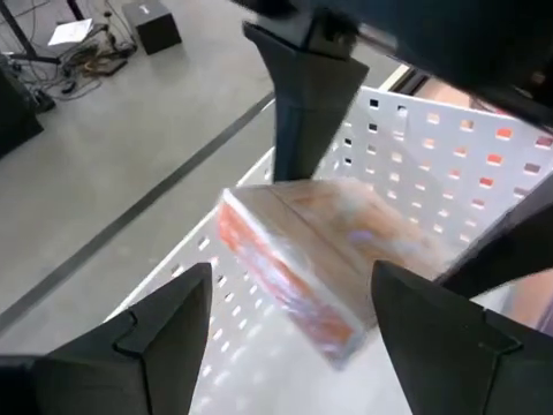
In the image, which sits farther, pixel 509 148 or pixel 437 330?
pixel 509 148

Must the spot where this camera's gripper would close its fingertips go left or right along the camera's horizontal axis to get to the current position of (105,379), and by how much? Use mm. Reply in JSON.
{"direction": "left", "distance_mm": 27}

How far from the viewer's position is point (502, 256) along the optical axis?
0.370 feet

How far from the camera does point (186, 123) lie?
2.146 metres

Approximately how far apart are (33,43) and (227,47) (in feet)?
5.863

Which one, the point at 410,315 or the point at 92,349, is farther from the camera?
the point at 410,315

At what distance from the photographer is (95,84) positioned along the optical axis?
2702 mm

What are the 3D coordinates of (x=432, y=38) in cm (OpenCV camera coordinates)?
(2.8, -3.0, 6.8)

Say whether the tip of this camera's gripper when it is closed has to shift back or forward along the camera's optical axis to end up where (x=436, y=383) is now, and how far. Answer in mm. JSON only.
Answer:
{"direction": "back", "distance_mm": 35}

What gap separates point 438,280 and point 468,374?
0.234 feet

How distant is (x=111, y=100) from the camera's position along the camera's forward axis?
2.494m

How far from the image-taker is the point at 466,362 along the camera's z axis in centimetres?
6.6

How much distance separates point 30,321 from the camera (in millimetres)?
1414

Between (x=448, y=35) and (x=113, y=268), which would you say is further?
(x=113, y=268)

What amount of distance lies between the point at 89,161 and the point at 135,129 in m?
0.328

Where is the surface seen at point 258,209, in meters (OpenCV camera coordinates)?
(-0.006, 0.001, 0.130)

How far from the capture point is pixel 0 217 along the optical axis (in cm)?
188.2

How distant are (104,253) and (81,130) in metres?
1.117

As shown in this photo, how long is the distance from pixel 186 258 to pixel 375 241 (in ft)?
0.315

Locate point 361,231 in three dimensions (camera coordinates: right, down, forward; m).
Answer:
(0.033, 0.009, 0.149)

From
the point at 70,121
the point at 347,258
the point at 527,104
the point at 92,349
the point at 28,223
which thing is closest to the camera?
the point at 92,349

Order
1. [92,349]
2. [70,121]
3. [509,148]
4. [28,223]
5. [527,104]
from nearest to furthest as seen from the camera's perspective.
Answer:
1. [92,349]
2. [527,104]
3. [509,148]
4. [28,223]
5. [70,121]

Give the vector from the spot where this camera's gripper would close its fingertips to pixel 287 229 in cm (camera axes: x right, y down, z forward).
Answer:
(-0.2, -1.2, 1.8)

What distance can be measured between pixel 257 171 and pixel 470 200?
6.00 inches

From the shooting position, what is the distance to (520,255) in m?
0.109

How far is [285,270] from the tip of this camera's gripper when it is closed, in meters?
0.010

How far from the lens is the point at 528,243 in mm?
107
